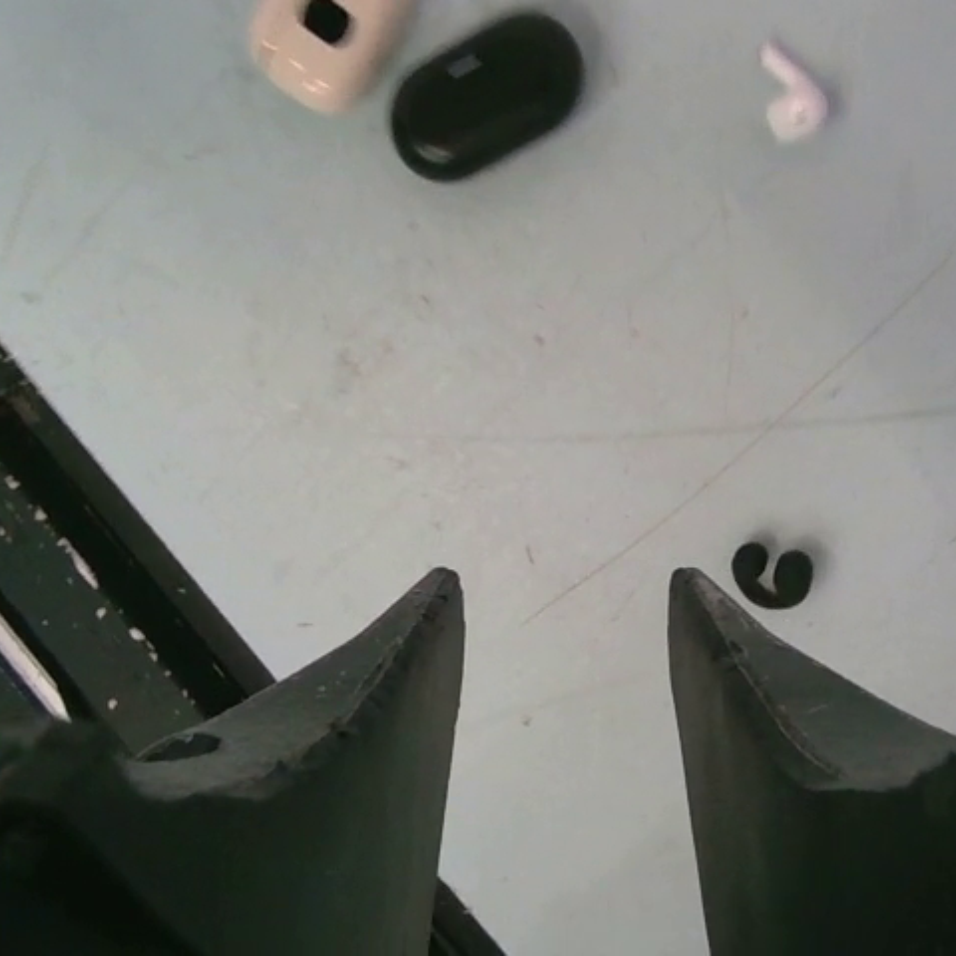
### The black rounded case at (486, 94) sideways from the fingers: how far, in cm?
2.4 cm to the left.

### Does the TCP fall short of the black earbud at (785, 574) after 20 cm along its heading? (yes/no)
No.

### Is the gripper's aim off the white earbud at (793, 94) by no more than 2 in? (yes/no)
No.

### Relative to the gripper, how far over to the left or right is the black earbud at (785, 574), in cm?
7.2 cm to the right.

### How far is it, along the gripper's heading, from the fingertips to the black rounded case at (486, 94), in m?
Approximately 0.181 m.

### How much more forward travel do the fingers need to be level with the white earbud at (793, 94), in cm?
Approximately 18.3 cm.

